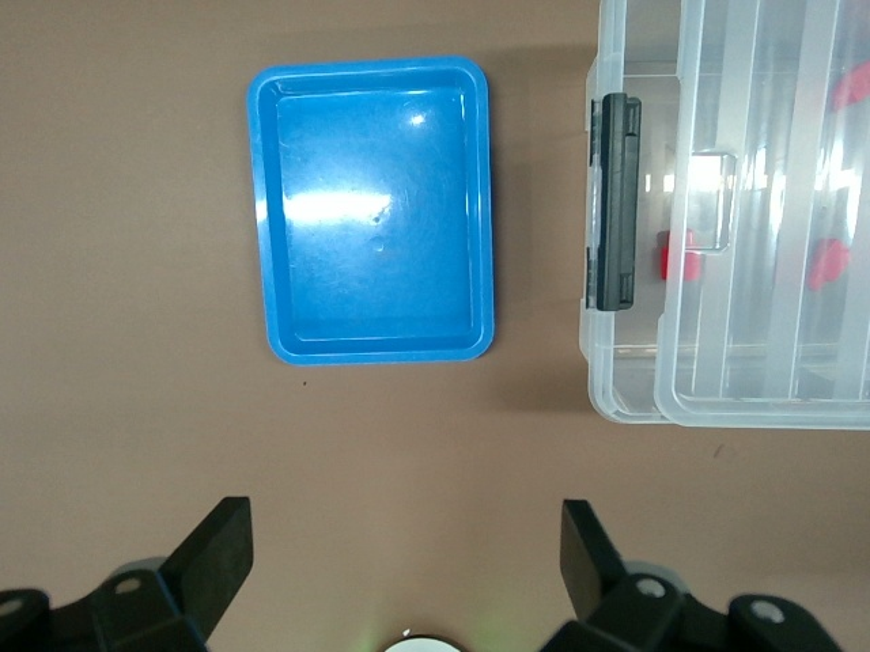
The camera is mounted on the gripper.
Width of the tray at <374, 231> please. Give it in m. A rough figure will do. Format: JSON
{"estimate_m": 0.26}
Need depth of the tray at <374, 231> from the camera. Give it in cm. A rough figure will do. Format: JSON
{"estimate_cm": 62}
